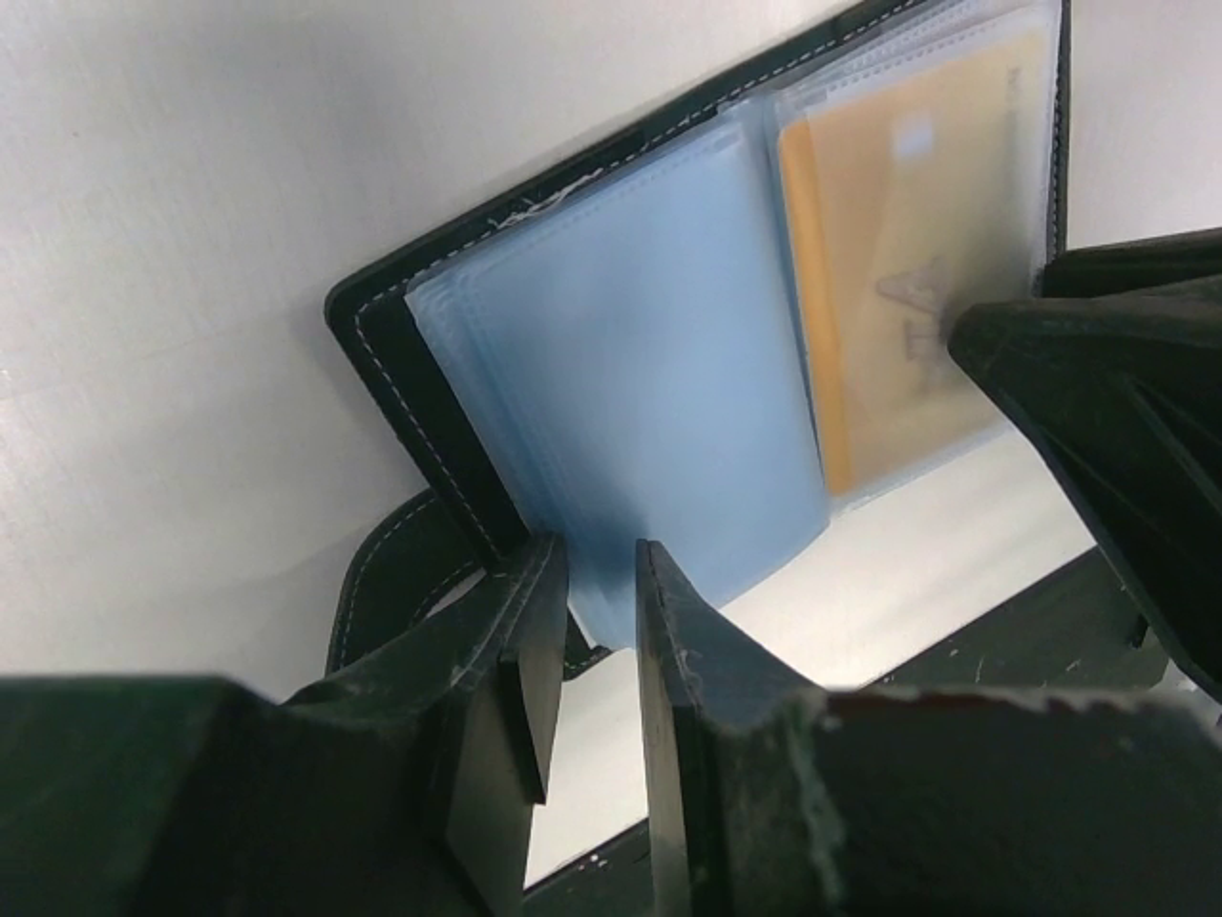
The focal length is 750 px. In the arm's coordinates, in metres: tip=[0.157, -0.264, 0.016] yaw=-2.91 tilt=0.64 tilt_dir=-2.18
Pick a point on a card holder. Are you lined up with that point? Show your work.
Card holder: pixel (510, 469)
Spot straight below the gripper: (596, 546)
Error right in the image ≈ -0.016 m
Error up in the image ≈ 0.020 m
Image right, in the arm's axes = (cos(yaw), sin(yaw)) = (cos(-2.91), sin(-2.91)) = (-0.973, -0.230)
Image up, in the arm's axes = (-sin(yaw), cos(yaw)) = (0.230, -0.973)
Move = error right * image right + error up * image up = -0.016 * (-0.973, -0.230) + 0.020 * (0.230, -0.973) = (0.020, -0.016) m
Goal = tip + move = (0.157, -0.264) + (0.020, -0.016) = (0.177, -0.280) m
Distance to move = sqrt(0.020^2 + (-0.016)^2) = 0.026 m
Lined up (within 0.02 m)? 0.026 >= 0.02, so no
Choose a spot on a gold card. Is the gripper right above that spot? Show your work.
Gold card: pixel (913, 180)
Spot straight below the gripper: (596, 546)
Error right in the image ≈ 0.070 m
Error up in the image ≈ 0.066 m
Image right, in the arm's axes = (cos(yaw), sin(yaw)) = (cos(-2.91), sin(-2.91)) = (-0.973, -0.230)
Image up, in the arm's axes = (-sin(yaw), cos(yaw)) = (0.230, -0.973)
Move = error right * image right + error up * image up = 0.070 * (-0.973, -0.230) + 0.066 * (0.230, -0.973) = (-0.053, -0.080) m
Goal = tip + move = (0.157, -0.264) + (-0.053, -0.080) = (0.104, -0.344) m
Distance to move = sqrt((-0.053)^2 + (-0.080)^2) = 0.096 m
Lined up (within 0.02 m)? 0.096 >= 0.02, so no
